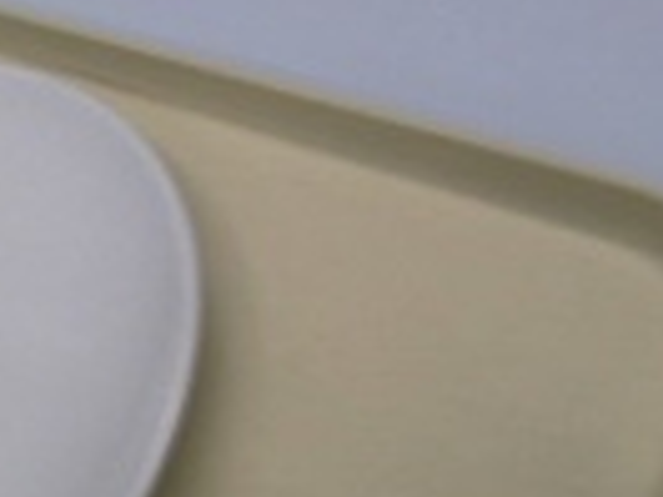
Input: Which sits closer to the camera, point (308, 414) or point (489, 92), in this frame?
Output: point (308, 414)
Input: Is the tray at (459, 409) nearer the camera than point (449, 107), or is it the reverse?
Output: the tray at (459, 409)
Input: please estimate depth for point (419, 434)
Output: around 22.1 cm
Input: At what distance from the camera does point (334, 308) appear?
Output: around 24.4 cm
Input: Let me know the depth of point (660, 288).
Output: around 23.3 cm
